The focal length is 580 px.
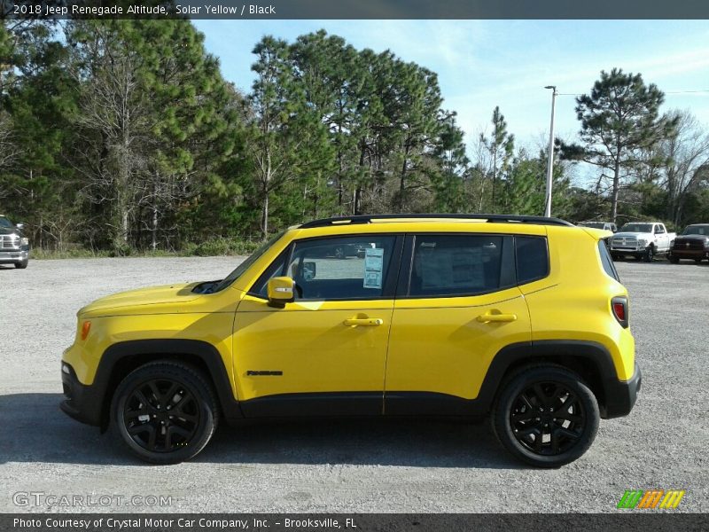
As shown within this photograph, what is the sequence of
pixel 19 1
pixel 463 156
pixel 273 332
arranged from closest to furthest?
pixel 273 332 → pixel 19 1 → pixel 463 156

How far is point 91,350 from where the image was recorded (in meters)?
4.12

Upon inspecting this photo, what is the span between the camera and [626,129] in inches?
1775

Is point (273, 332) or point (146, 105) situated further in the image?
point (146, 105)

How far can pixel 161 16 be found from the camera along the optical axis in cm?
2981

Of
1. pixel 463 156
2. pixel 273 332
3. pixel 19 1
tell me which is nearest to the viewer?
pixel 273 332

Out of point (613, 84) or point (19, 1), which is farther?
point (613, 84)

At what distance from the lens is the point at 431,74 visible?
45.5 m

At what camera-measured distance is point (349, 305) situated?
408cm

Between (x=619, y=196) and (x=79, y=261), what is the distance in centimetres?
4353

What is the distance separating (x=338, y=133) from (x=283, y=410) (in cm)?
3767

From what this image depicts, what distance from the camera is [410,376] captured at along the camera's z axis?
4.05 metres

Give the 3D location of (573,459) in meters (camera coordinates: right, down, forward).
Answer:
(1.56, 1.37, 4.10)

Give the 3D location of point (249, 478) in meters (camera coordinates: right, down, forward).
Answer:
(-0.71, 1.43, 3.89)

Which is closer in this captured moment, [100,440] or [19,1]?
[100,440]

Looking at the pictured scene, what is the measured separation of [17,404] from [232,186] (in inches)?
1124

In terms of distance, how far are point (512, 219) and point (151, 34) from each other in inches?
1182

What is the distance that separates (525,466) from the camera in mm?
4121

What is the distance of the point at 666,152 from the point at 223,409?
2235 inches

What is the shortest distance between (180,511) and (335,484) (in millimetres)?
984

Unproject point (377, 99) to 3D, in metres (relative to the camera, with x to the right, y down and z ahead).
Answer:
(1.70, -12.06, 41.91)

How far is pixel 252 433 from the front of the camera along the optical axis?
477 centimetres

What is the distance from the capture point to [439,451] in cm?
440
